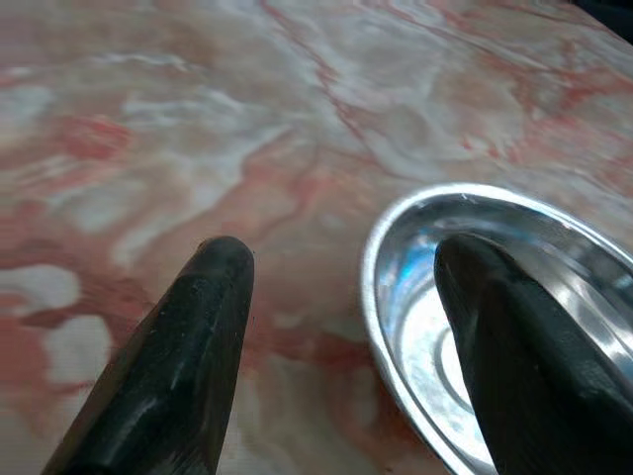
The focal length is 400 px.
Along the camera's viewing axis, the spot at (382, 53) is 0.409 metres out.
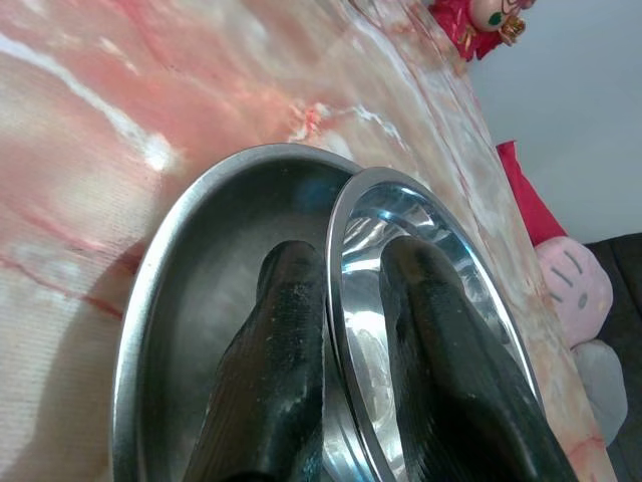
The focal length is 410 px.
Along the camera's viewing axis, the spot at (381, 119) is 0.327 metres out.
